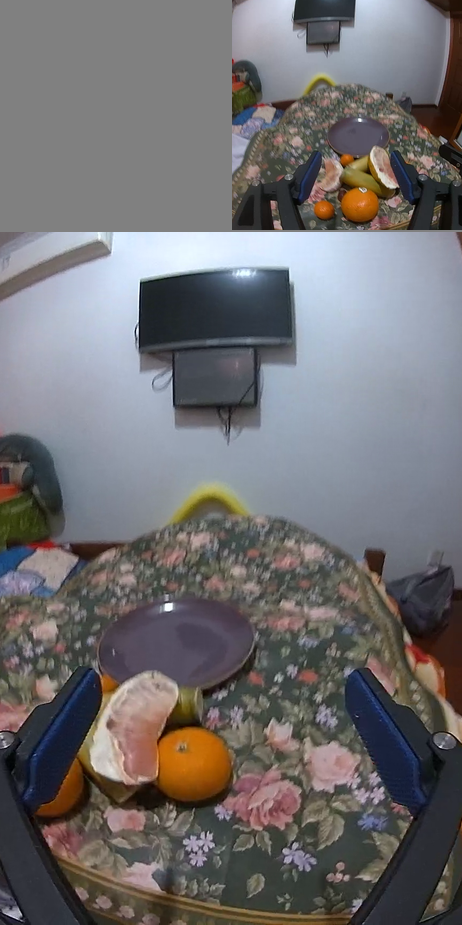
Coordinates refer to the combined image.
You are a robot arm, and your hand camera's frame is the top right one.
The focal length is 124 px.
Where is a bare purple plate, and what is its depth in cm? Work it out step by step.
Pixel: (358, 136)
Edge pixels: (327, 137), (389, 137)
Size in the image = 389 - 327 = 62 px
True size ~ 19.0 cm
Distance from the camera = focal length * true size / size in the image = 124 * 19.0 / 62 = 38.0 cm
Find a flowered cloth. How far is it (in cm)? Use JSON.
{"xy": [279, 136], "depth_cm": 35.9}
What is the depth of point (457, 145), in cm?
105.0
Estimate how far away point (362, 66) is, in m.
1.496
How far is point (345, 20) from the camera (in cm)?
111.3
